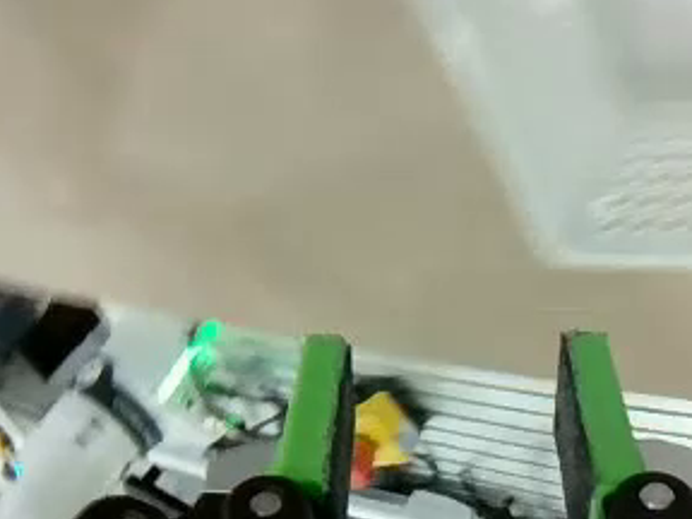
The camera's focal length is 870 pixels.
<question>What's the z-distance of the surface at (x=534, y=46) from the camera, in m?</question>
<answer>About 0.291 metres.</answer>
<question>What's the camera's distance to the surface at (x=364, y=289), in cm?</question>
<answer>About 52.4 centimetres.</answer>
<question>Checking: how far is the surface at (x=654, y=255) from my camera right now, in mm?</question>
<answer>About 277 millimetres.</answer>
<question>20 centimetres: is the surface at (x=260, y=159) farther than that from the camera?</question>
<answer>Yes.</answer>
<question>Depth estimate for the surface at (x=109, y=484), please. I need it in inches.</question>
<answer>About 37.1 inches.</answer>
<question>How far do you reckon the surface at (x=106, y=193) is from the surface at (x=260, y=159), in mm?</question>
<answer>About 179 millimetres.</answer>
